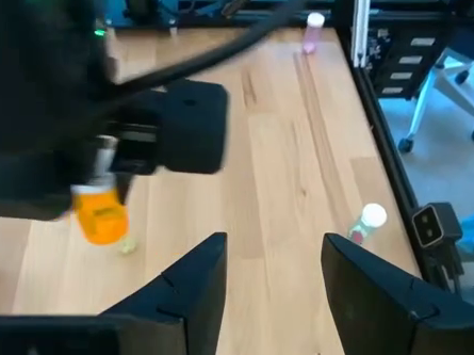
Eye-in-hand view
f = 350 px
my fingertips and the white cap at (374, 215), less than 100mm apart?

no

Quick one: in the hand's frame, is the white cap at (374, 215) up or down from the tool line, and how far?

down: 101mm

